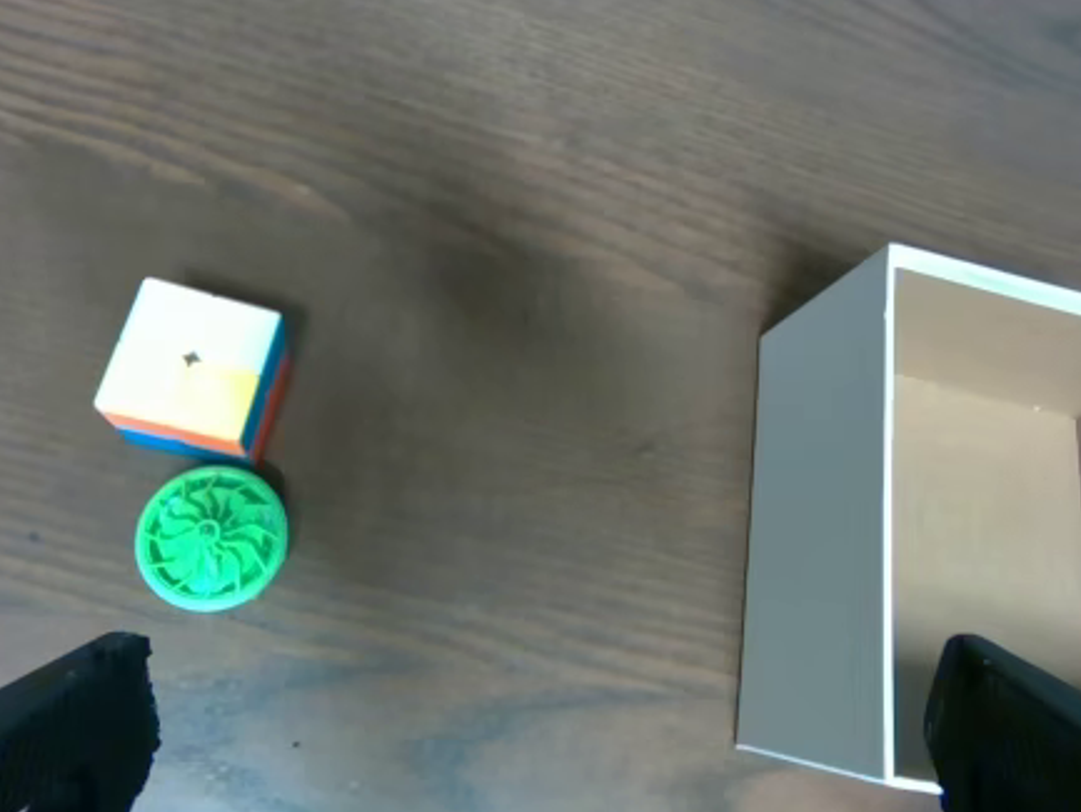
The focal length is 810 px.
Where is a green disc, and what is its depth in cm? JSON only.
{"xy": [210, 528], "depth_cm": 28.9}
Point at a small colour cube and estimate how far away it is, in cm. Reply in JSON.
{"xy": [188, 393], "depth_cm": 27.6}
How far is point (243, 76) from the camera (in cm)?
37.3
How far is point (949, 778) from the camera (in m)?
0.095
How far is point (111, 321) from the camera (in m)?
0.327
